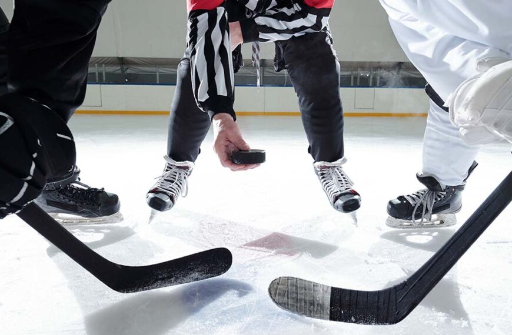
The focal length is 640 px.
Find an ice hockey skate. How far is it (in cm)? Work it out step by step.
Position in the image: (79, 203)
Endpoints: (40, 196), (122, 215)
Span in pixels = sqrt((122 - 40)**2 + (215 - 196)**2) = 84 px
Actual span ~ 23.4 cm
Depth = focal length * actual span / span in pixels = 640 * 23.4 / 84 = 178.3 cm
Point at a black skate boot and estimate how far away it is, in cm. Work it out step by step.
Position in the image: (427, 204)
Endpoints: (386, 221), (476, 164)
Span in pixels = sqrt((476 - 386)**2 + (221 - 164)**2) = 107 px
Actual span ~ 29.9 cm
Depth = focal length * actual span / span in pixels = 640 * 29.9 / 107 = 178.8 cm
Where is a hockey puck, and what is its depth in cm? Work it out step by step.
Position in the image: (249, 157)
Endpoints: (231, 157), (265, 156)
Span in pixels = sqrt((265 - 231)**2 + (157 - 156)**2) = 34 px
Actual span ~ 7.1 cm
Depth = focal length * actual span / span in pixels = 640 * 7.1 / 34 = 133.6 cm
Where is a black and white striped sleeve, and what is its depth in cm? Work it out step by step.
Position in the image: (210, 60)
Endpoints: (206, 10), (216, 113)
Span in pixels = sqrt((216 - 206)**2 + (113 - 10)**2) = 103 px
Actual span ~ 25.8 cm
Depth = focal length * actual span / span in pixels = 640 * 25.8 / 103 = 160.3 cm
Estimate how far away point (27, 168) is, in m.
1.044
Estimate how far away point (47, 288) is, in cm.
137.1
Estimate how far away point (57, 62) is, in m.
1.112
